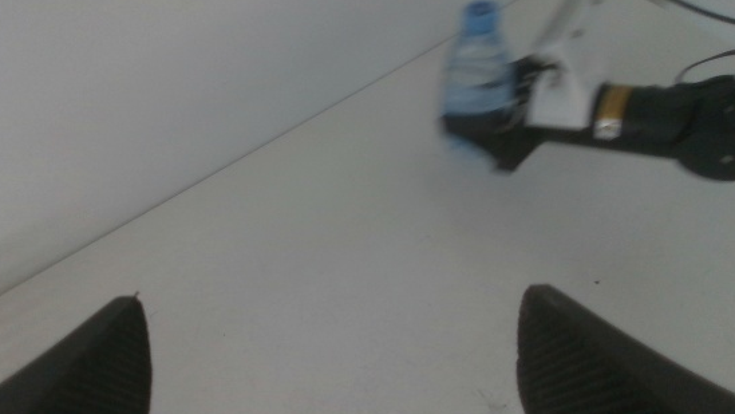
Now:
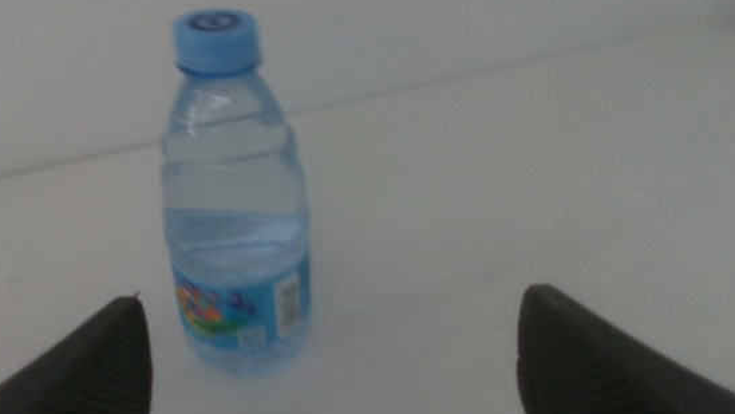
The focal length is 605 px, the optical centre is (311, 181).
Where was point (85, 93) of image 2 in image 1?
[145, 180]
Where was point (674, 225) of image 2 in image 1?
[538, 194]
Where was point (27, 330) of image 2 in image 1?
[182, 357]
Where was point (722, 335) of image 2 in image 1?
[560, 273]
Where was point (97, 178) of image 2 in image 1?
[172, 236]
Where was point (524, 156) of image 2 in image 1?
[445, 150]
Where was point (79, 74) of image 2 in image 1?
[139, 172]
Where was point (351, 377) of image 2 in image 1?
[365, 344]
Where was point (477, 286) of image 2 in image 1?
[425, 267]
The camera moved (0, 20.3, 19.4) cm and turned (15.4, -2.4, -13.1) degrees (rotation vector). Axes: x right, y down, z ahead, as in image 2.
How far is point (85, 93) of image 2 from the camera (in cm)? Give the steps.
Match in image 1: (145, 180)
Lens distortion: small
With the camera's turn undone = (145, 180) rotated by (-15.4, 2.4, 13.1) degrees = (153, 308)
Shift in y = 308 − 93 = 215 px
Pixels from centre = 308 − 181 = 127 px
Depth = (focal length × move down − pixels from centre × move ahead) / shift = (605 × 20.3 − 127 × 19.4) / 215 = (12281.5 − 2463.8) / 215 = 9817.7 / 215 = 45.7 cm
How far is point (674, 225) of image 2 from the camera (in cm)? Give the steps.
Match in image 1: (538, 194)
Lens distortion: small
With the camera's turn undone = (538, 194) rotated by (-15.4, 2.4, 13.1) degrees = (552, 421)
Shift in y = 421 − 225 = 196 px
Pixels from centre = 421 − 181 = 240 px
Depth = (focal length × move down − pixels from centre × move ahead) / shift = (605 × 20.3 − 240 × 19.4) / 196 = (12281.5 − 4656) / 196 = 7625.5 / 196 = 38.9 cm
